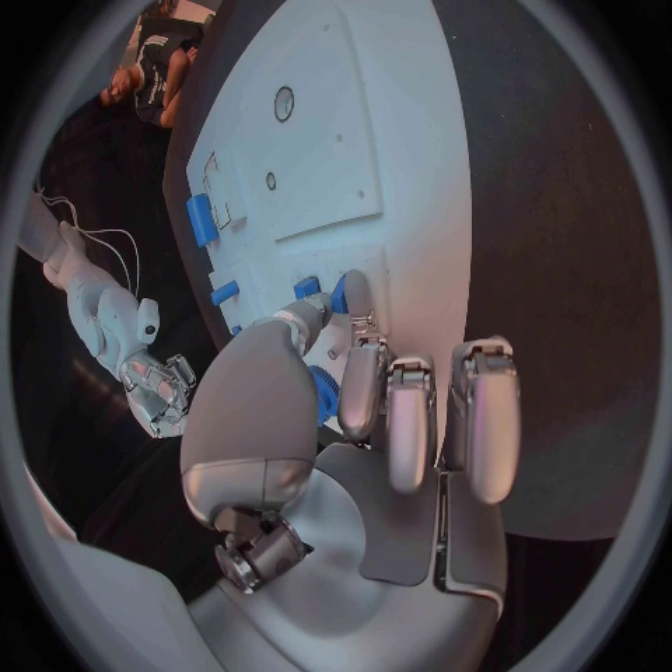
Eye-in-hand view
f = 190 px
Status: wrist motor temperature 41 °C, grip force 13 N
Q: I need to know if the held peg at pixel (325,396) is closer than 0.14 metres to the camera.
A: no
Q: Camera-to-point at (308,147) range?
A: 0.102 metres
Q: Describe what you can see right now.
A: My metallic robot hand is reaching over a white board with blue parts on it, while another robot arm and a seated person are visible off to the left.
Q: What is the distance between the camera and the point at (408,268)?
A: 0.109 metres
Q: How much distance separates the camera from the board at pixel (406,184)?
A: 0.086 metres
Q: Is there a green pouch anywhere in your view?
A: No, I can't see a green pouch.
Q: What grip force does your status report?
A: 13 N
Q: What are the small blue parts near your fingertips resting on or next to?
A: The white board
